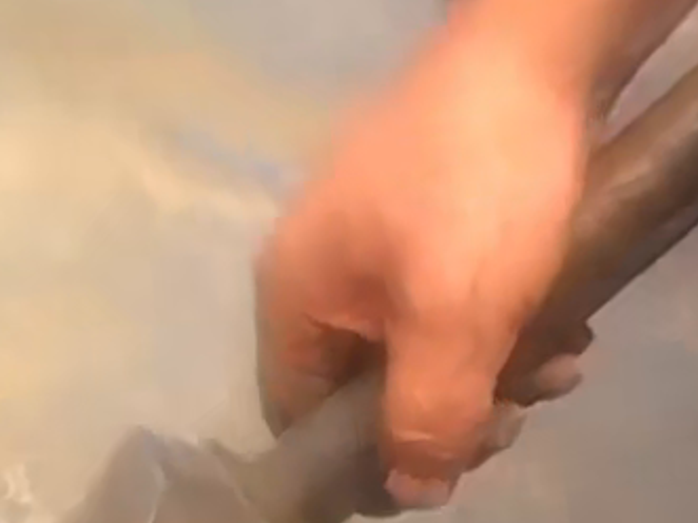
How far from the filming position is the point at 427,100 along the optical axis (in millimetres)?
327

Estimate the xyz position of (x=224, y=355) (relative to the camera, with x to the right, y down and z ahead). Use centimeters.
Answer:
(-5.9, 4.5, 60.2)

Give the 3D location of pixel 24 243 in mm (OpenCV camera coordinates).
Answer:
(-163, -9, 636)

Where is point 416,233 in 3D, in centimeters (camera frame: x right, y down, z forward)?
(1.6, -0.7, 30.9)

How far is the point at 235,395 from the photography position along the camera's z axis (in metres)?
0.595

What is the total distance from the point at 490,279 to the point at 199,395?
12.27 inches

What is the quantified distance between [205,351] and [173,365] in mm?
17

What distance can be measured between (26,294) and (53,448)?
8.8 cm

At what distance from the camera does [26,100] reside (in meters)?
0.707

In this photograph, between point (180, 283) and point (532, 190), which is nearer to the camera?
point (532, 190)

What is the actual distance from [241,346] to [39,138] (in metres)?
0.173

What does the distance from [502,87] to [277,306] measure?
0.083 m

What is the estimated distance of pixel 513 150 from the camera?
31.0 cm

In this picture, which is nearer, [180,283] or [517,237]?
[517,237]

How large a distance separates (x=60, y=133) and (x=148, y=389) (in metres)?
0.170

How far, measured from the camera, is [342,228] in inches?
12.58

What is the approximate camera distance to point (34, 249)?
0.634 m

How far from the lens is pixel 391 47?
76.6 cm

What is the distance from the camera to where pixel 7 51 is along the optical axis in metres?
0.748

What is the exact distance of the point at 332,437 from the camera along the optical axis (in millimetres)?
343
